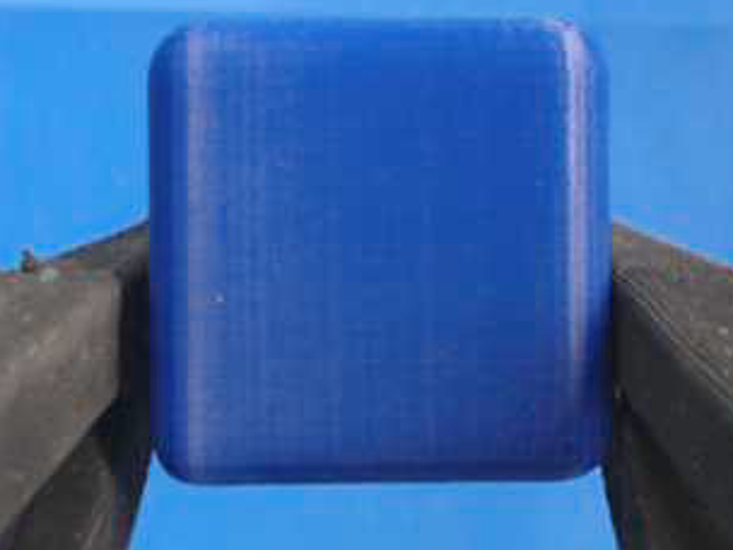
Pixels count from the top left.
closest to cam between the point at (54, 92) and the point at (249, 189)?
The point at (249, 189).
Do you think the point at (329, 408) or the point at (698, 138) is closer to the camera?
The point at (329, 408).
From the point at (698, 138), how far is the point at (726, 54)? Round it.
2 cm.
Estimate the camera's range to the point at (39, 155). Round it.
36 cm.
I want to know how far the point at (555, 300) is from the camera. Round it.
13 cm.
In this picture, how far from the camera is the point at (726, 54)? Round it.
37 cm.
